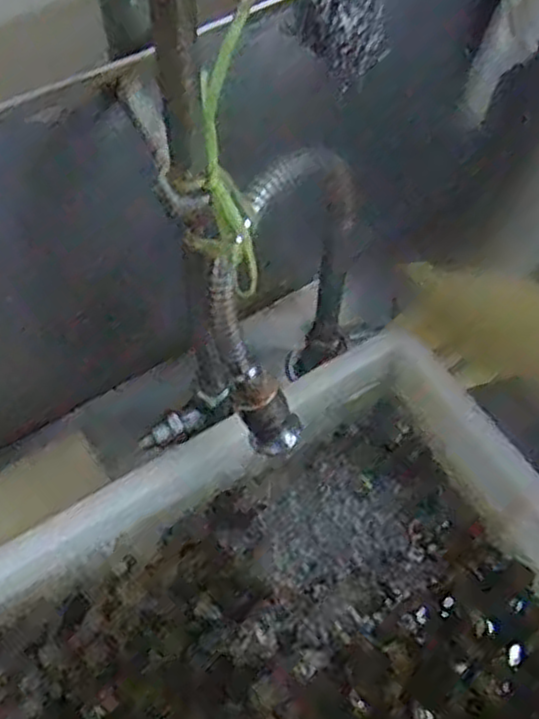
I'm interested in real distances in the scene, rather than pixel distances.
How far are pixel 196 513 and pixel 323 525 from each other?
0.083 m

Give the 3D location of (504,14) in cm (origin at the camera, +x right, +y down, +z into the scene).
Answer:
(14.9, -21.8, 48.2)

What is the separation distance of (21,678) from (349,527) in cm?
21.9

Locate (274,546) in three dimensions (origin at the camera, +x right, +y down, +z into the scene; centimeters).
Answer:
(0.3, 12.0, 51.1)

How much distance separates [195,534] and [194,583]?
0.030 metres

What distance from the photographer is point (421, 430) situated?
54.2 cm

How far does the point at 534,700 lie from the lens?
1.604ft

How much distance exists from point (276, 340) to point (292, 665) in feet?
0.872

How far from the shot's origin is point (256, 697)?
1.585ft

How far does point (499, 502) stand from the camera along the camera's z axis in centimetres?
51.3

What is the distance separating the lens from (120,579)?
0.500 metres

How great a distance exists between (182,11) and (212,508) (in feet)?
1.113

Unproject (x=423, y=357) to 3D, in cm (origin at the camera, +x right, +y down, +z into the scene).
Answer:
(10.3, -0.2, 52.5)

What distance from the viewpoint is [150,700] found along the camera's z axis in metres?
0.481

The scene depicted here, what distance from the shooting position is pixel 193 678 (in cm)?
48.6

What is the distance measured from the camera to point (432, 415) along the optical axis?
531 millimetres

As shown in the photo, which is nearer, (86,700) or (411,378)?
(86,700)

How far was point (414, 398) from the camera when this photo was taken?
0.536 metres

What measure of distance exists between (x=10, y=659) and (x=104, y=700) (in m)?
0.061
